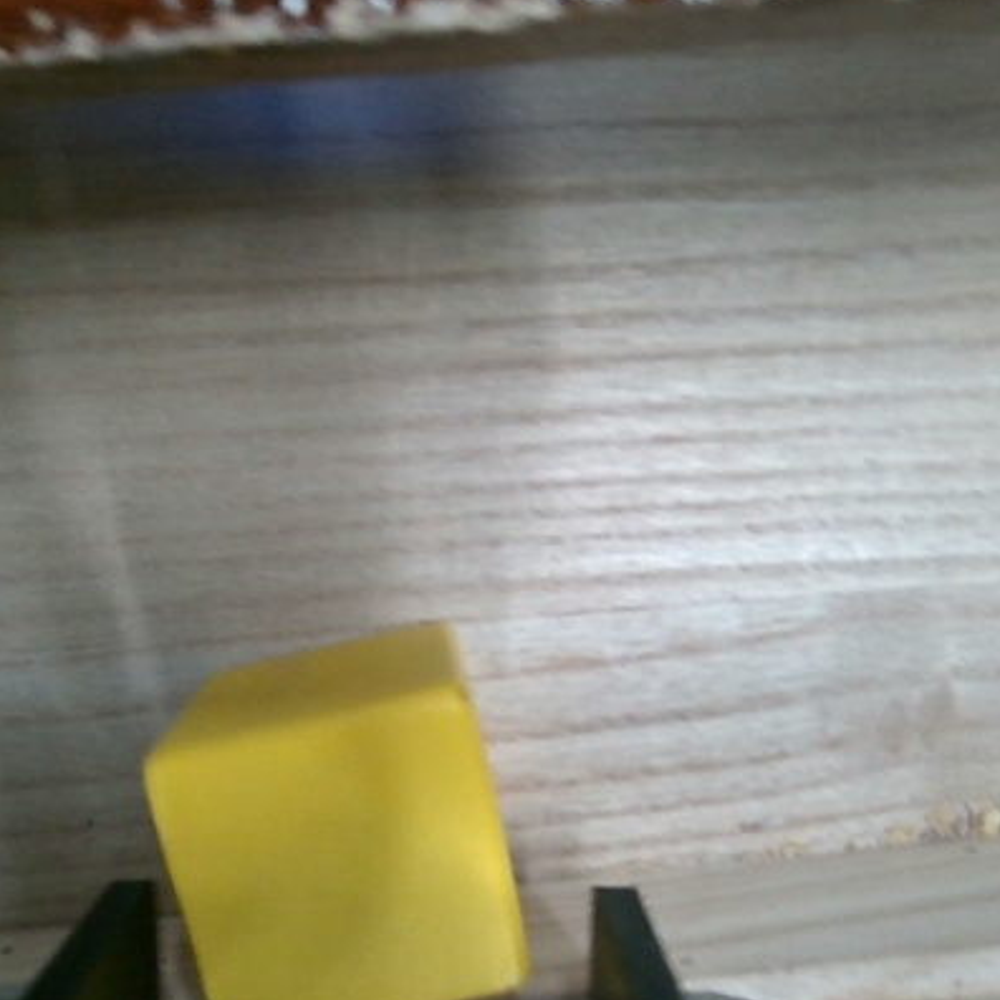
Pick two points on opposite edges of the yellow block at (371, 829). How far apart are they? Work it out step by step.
Physical size ≈ 4.8 cm
Opposite edges: (172, 877), (497, 800)
Apparent size = √((497 − 172)² + (877 − 800)²) = 334 px
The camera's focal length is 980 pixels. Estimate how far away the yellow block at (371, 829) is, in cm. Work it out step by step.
Distance = focal length × physical size / apparent size = 980 × 4.8 / 334 = 14.1 cm
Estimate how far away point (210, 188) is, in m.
0.174
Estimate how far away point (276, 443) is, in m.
0.182
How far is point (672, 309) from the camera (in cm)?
18.2
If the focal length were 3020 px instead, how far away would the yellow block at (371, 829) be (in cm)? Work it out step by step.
Distance = focal length × physical size / apparent size = 3020 × 4.8 / 334 = 43.4 cm
